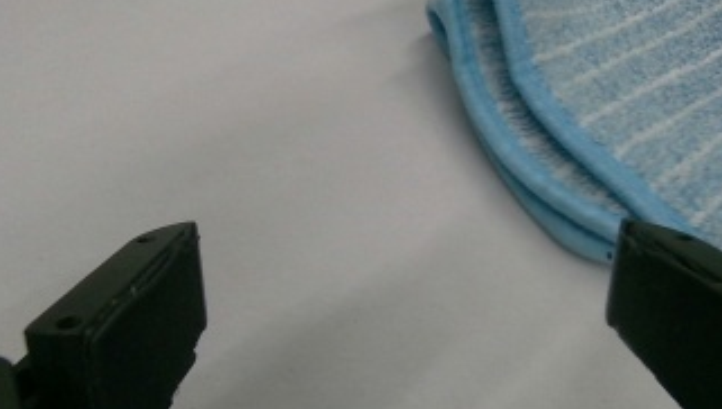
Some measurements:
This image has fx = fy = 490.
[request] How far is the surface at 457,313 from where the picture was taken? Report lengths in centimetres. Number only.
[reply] 14.1
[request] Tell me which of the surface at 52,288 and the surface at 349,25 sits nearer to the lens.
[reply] surface at 52,288
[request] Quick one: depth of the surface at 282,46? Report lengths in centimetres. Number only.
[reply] 19.6
